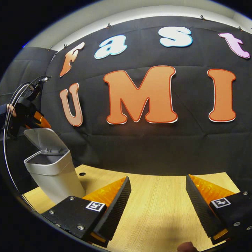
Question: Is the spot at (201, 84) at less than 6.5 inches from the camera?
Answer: No

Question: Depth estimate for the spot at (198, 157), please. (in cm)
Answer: Roughly 47.2 centimeters from the viewpoint.

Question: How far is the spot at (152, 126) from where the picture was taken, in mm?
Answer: Around 527 millimeters.

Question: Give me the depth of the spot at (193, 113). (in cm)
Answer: Close to 43.2 centimeters.

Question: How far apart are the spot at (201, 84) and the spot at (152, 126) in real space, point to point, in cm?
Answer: Roughly 33.2 centimeters.

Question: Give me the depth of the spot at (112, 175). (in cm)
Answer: It's roughly 67.0 centimeters from the lens.

